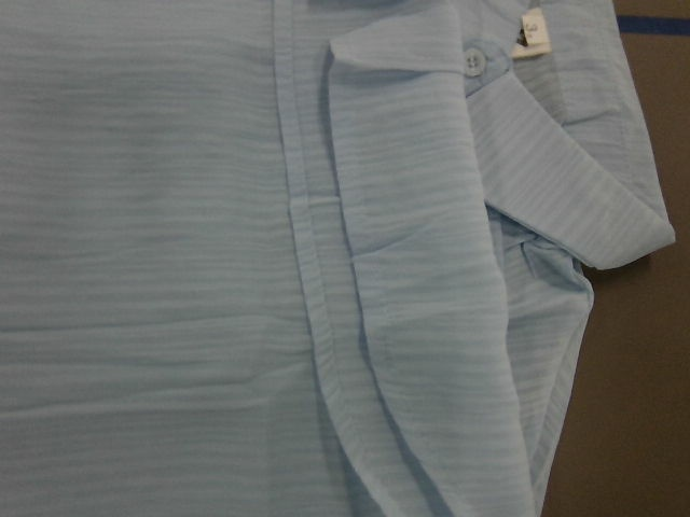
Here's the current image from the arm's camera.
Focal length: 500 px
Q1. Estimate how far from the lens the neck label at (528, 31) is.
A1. 23.4 centimeters

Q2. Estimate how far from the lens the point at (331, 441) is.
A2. 19.1 centimeters

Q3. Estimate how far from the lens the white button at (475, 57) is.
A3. 22.9 centimeters

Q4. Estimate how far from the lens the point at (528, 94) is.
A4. 22.9 centimeters

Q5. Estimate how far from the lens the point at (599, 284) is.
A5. 22.0 centimeters

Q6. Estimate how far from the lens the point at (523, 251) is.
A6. 21.6 centimeters

